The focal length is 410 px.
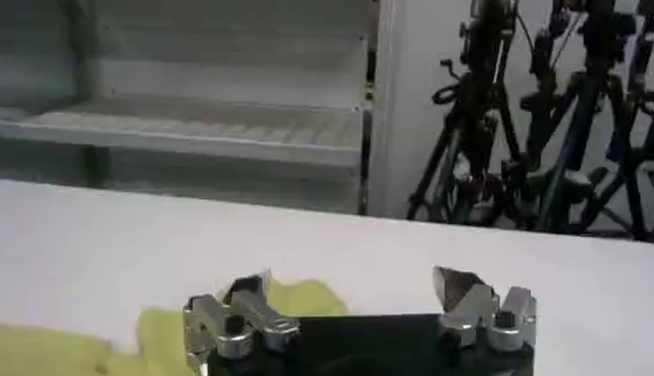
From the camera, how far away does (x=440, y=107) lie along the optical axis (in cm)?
126.4

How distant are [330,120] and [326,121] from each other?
18 millimetres

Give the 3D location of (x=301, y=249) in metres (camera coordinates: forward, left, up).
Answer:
(0.389, 0.023, -0.058)

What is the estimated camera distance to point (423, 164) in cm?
133.3

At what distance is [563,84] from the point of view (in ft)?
3.762

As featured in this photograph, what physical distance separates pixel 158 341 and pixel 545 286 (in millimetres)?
303

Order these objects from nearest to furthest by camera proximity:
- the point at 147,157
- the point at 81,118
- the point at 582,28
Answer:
the point at 582,28
the point at 81,118
the point at 147,157

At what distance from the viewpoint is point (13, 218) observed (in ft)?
1.434

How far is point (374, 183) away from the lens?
1.347 m

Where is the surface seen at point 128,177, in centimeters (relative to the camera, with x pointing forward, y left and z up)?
(141.5, 66.6, 3.5)

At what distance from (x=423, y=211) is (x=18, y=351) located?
115.8 cm

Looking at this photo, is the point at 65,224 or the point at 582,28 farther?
the point at 582,28

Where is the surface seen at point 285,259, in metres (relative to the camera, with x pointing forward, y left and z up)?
(0.372, 0.037, -0.064)

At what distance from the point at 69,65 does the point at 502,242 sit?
136.4 centimetres

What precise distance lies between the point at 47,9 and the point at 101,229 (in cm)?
110.1

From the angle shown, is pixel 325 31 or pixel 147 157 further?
pixel 147 157

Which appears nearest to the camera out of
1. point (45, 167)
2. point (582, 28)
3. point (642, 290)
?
point (642, 290)

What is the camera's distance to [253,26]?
1205 mm

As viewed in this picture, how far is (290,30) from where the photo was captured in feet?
3.905

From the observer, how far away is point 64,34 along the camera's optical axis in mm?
1251

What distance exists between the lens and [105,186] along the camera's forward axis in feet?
4.702

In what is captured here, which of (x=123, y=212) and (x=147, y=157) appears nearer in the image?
(x=123, y=212)

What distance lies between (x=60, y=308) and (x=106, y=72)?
1233 mm
